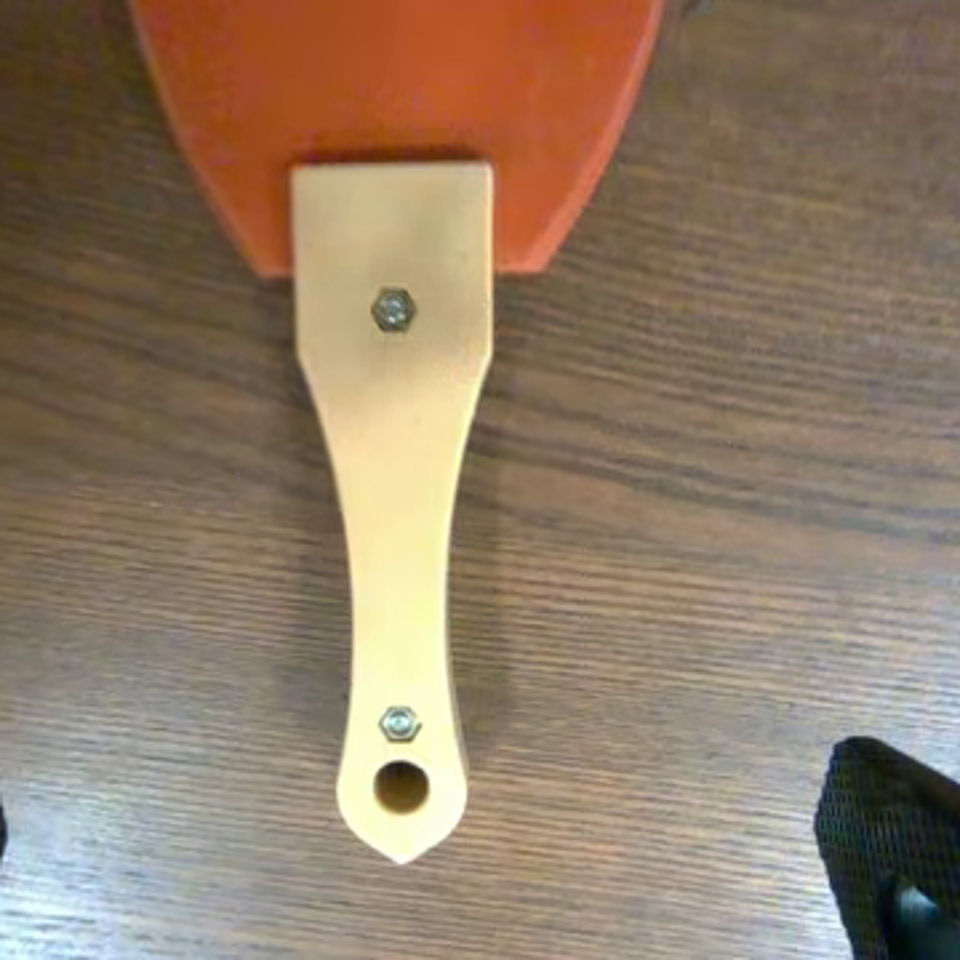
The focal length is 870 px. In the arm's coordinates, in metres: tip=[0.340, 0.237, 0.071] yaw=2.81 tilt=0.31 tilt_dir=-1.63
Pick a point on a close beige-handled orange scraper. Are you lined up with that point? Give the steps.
Close beige-handled orange scraper: pixel (398, 124)
Spot straight below the gripper: (441, 613)
Error right in the picture ≈ -0.009 m
Error up in the picture ≈ 0.086 m
Picture right, in the arm's axes = (cos(yaw), sin(yaw)) = (cos(2.81), sin(2.81)) = (-0.946, 0.326)
Picture up, in the arm's axes = (-sin(yaw), cos(yaw)) = (-0.326, -0.946)
Move = error right × picture right + error up × picture up = -0.009 × (-0.946, 0.326) + 0.086 × (-0.326, -0.946) = (-0.020, -0.084) m
Target = tip + move = (0.340, 0.237) + (-0.020, -0.084) = (0.320, 0.153) m
Length of the move = √((-0.020)² + (-0.084)²) = 0.086 m
Lined up (within 0.02 m)? 0.086 ≥ 0.02, so no
